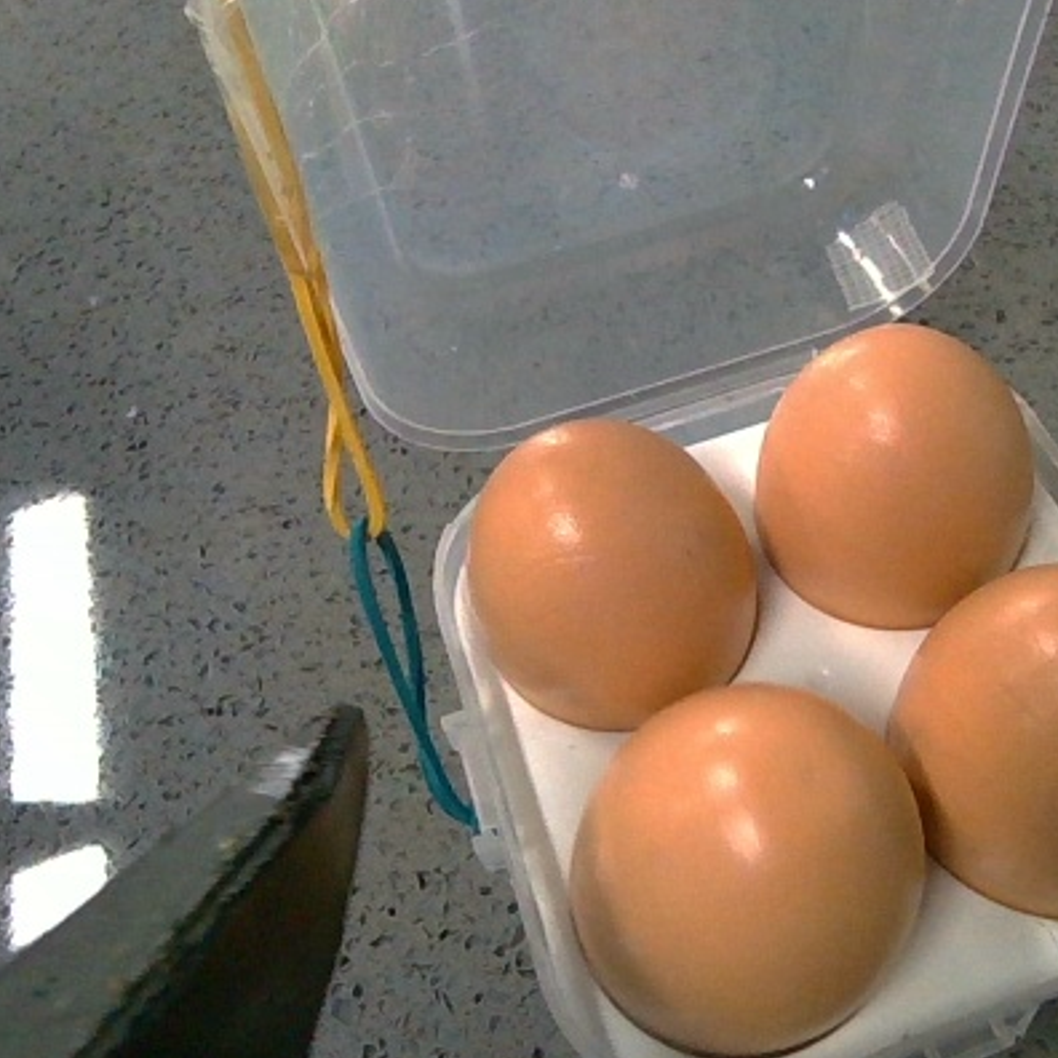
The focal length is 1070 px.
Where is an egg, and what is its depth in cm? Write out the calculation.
Pixel: (746, 856)
Endpoints: (652, 1035), (838, 710)
Size in pixels = √((838 − 652)² + (1035 − 710)²) = 374 px
True size ≈ 4.2 cm
Distance from the camera = focal length × true size ÷ size in pixels = 1070 × 4.2 ÷ 374 = 12.0 cm
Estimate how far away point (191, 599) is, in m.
0.20
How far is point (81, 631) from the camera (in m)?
0.20
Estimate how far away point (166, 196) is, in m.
0.28
